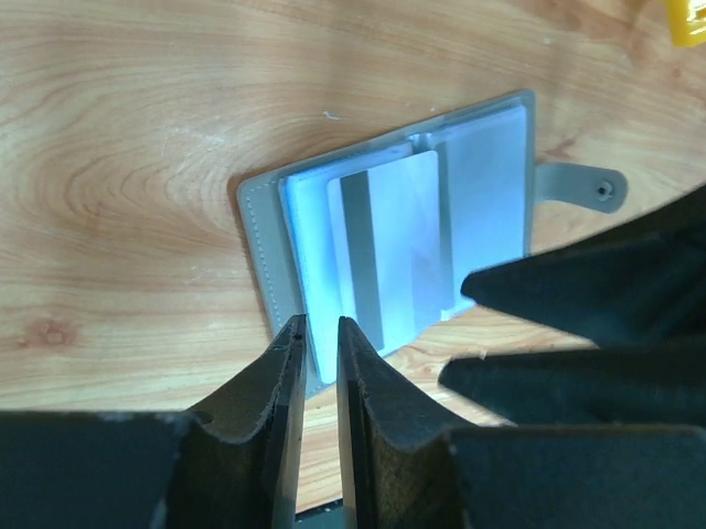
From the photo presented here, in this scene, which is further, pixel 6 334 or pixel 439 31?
pixel 439 31

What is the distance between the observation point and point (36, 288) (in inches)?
5.68

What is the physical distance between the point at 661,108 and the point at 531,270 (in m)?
0.215

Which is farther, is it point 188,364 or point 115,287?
point 188,364

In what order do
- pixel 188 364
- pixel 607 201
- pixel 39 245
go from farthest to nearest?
pixel 607 201
pixel 188 364
pixel 39 245

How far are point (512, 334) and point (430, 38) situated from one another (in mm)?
186

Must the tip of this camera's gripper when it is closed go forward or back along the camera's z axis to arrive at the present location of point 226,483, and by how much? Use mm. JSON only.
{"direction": "back", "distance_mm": 106}

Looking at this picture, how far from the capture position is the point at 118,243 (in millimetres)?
154

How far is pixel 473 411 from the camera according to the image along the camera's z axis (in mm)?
300

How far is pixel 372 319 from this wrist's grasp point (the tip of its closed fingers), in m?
0.069

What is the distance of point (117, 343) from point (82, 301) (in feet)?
0.067

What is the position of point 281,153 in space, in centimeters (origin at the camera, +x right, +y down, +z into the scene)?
(-2.7, -4.1, 17.7)

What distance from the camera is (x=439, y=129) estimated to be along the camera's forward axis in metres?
0.208

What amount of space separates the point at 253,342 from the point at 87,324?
0.064 meters

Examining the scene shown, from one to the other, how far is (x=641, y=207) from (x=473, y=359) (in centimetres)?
25.4

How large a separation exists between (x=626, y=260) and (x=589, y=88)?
0.147 metres

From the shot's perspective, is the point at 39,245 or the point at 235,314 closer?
the point at 39,245

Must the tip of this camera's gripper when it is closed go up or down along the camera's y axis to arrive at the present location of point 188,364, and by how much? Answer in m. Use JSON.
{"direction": "down", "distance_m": 0.020}

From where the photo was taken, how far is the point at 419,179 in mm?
206

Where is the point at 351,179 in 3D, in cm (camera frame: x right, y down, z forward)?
(-0.1, -3.3, 18.3)

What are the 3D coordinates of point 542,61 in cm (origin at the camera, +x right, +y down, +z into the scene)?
(9.3, -10.0, 23.9)

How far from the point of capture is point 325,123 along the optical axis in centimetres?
18.4

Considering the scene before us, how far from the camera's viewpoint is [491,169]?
0.231m

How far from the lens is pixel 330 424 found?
23.9 centimetres

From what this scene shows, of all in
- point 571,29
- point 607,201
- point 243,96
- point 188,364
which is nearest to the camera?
point 243,96

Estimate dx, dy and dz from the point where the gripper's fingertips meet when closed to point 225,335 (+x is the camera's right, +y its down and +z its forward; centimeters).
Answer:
(-4.1, 1.0, 4.0)

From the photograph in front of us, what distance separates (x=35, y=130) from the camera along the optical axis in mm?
132
